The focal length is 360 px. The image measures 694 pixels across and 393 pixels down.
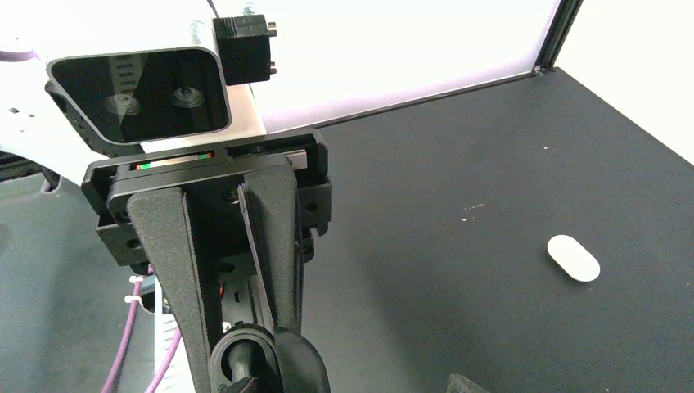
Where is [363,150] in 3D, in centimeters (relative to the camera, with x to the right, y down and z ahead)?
(3.6, -8.3, 62.1)

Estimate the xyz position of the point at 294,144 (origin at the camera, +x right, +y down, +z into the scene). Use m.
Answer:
(-0.022, -0.024, 0.157)

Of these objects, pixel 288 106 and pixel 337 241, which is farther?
pixel 288 106

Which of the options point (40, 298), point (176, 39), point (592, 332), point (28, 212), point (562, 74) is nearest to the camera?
point (176, 39)

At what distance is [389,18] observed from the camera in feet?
2.058

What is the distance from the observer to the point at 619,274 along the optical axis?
45.8 cm

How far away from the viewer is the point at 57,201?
56.4 cm

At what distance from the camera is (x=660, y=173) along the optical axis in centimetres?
56.6

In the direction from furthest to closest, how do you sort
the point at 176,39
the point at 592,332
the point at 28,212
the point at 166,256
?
the point at 28,212
the point at 592,332
the point at 166,256
the point at 176,39

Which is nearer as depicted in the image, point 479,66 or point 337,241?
point 337,241

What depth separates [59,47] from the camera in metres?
0.090

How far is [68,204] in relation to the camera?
560 mm

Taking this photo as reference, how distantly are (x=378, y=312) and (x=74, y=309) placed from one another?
15.24 inches

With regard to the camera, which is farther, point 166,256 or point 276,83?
point 276,83

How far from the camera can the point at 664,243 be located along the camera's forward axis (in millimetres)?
485

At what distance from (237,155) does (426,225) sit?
1.337 feet

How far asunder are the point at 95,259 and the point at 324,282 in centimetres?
32.7

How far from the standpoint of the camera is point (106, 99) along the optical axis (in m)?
0.103

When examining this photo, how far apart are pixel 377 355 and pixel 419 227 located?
190 mm

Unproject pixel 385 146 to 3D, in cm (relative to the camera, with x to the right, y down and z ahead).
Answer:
(7.6, -9.1, 62.5)

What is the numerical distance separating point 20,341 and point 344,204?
17.39 inches

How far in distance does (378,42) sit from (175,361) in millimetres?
598

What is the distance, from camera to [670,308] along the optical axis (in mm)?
428
